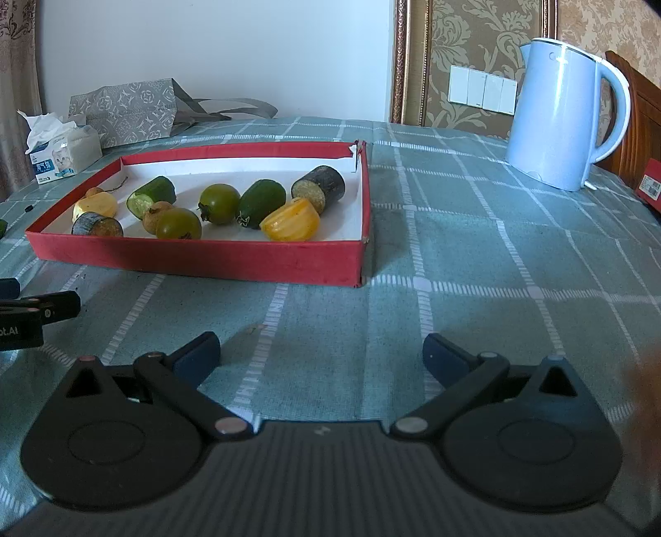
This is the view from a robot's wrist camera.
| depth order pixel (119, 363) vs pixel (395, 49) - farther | pixel (395, 49) |
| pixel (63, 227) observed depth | 245 mm |
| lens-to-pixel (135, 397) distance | 77 mm |
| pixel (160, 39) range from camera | 613 mm |
